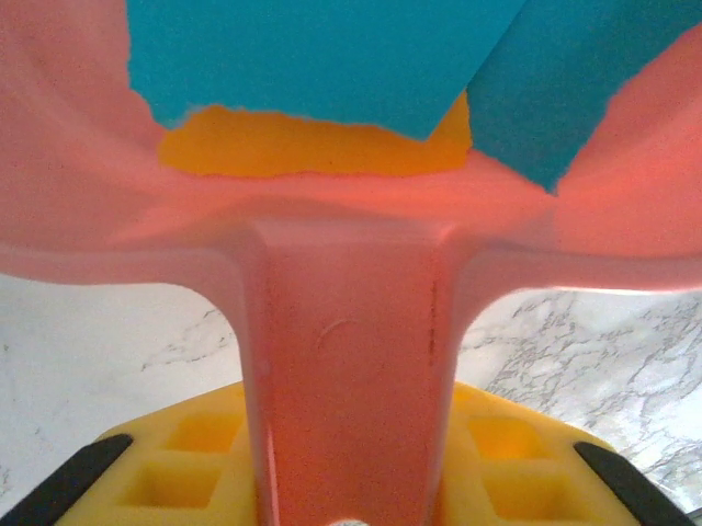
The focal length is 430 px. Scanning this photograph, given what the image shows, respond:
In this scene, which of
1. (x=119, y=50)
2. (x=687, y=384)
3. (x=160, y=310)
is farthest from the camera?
(x=687, y=384)

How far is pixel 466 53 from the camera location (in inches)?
2.96

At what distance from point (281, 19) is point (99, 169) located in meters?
0.040

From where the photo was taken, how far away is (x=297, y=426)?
2.32 inches

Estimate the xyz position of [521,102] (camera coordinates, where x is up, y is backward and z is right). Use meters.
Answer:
(0.029, -0.078, 0.031)

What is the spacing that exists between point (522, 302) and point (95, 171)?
106mm

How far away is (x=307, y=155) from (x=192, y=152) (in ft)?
0.069

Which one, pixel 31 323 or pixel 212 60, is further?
pixel 31 323

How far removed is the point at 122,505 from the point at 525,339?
0.361 ft

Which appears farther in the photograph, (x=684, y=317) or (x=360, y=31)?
(x=684, y=317)

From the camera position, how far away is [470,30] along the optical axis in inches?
2.89

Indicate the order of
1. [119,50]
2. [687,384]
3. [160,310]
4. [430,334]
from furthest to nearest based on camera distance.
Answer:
[687,384]
[160,310]
[119,50]
[430,334]

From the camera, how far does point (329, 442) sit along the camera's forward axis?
0.197 ft

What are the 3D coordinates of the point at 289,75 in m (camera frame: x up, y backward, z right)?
(0.033, -0.076, -0.011)

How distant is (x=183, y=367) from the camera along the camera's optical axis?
0.129 metres

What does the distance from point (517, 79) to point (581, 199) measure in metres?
0.026

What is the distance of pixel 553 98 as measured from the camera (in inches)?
3.03

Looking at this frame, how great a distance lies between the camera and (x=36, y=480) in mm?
159

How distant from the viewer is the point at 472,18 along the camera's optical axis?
7.3cm

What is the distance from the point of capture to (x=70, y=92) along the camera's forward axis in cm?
7.5

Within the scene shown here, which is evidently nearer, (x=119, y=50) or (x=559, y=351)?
(x=119, y=50)

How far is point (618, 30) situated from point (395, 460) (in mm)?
79

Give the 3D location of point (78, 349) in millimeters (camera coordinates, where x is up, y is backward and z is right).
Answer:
(-25, -123, -78)
